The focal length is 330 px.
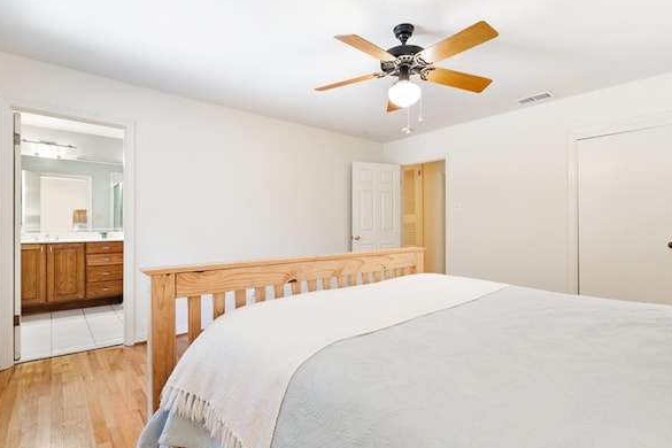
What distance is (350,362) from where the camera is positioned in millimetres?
896

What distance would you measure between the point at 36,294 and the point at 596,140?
6.42 m

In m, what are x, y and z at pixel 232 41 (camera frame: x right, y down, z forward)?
(-0.70, -1.24, 2.25)

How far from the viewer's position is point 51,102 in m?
2.69

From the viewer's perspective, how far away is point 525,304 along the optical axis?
60.1 inches

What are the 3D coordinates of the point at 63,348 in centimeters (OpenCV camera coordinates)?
(-242, 111, 299)

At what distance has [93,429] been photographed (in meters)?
1.80

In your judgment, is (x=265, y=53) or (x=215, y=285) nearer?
(x=215, y=285)

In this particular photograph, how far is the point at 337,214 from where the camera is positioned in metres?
4.57

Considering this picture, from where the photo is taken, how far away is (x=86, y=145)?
4.84 metres

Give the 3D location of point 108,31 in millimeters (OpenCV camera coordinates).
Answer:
(-1465, -1243, 2148)

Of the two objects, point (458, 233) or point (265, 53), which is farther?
point (458, 233)

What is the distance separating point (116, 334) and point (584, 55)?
479cm

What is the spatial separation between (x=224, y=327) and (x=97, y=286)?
4303mm

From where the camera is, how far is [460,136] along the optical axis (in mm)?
4081

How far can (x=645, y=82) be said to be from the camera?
2.77 m

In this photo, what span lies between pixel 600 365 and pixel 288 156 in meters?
3.69

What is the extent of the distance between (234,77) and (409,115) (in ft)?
6.43

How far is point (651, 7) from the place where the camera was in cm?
183

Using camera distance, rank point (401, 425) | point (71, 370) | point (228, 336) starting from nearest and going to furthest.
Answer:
point (401, 425) < point (228, 336) < point (71, 370)

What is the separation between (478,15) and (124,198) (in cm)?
313

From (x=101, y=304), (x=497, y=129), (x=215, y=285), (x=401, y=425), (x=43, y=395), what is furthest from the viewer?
(x=101, y=304)
